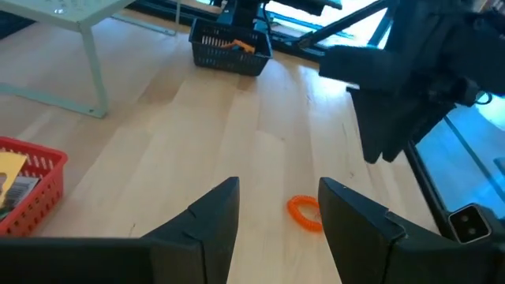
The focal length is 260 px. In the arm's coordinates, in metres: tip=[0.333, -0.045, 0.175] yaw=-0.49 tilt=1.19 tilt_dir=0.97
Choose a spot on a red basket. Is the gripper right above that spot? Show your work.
Red basket: at (46, 160)
Where the gripper would land: below the picture
Gap right in the picture ≈ -0.177 m
Gap up in the picture ≈ 0.096 m
Picture right, in the arm's axes = (cos(yaw), sin(yaw)) = (cos(-0.49), sin(-0.49)) = (0.882, -0.471)
Picture up, in the arm's axes = (-sin(yaw), cos(yaw)) = (0.471, 0.882)
Move = gap right * picture right + gap up * picture up = -0.177 * (0.882, -0.471) + 0.096 * (0.471, 0.882) = (-0.111, 0.168) m
Goal = tip + move = (0.333, -0.045) + (-0.111, 0.168) = (0.222, 0.123) m
Distance to move = sqrt((-0.111)^2 + 0.168^2) = 0.201 m
Lined up (within 0.02 m)? 0.201 >= 0.02, so no
